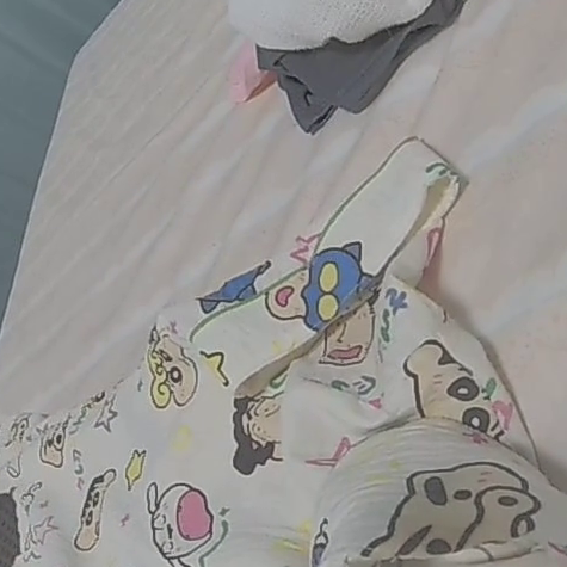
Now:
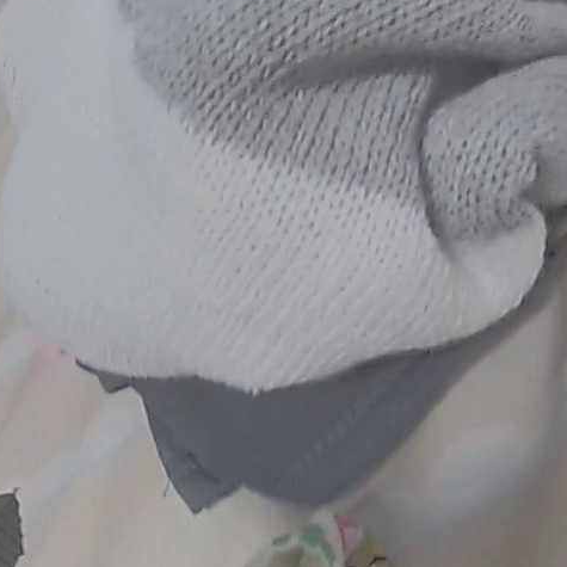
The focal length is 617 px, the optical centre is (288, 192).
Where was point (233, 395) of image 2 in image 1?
[320, 51]
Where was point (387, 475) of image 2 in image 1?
[383, 93]
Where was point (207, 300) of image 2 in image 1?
[306, 3]
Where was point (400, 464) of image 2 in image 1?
[388, 88]
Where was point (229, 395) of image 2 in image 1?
[319, 52]
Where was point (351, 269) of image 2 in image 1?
out of view
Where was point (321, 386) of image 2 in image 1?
[354, 51]
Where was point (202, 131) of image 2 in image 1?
out of view
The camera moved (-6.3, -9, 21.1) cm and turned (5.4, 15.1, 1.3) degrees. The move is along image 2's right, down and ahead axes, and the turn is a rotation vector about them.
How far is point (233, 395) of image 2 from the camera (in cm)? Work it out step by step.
Same point in image 1: (320, 51)
Lens distortion: too large to triangulate
Depth by eye ≈ 13.7 cm
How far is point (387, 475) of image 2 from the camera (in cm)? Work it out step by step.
Same point in image 1: (383, 93)
Lens distortion: too large to triangulate
Depth by eye ≈ 13.7 cm
